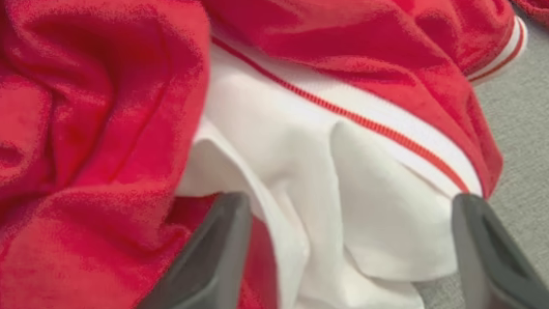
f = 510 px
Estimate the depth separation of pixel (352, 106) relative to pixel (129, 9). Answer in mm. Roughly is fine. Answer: 22 mm
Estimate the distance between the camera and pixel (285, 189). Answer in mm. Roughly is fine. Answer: 118 mm
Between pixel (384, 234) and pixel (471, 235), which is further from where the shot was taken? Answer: Pixel (384, 234)
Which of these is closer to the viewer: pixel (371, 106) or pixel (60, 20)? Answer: Pixel (60, 20)
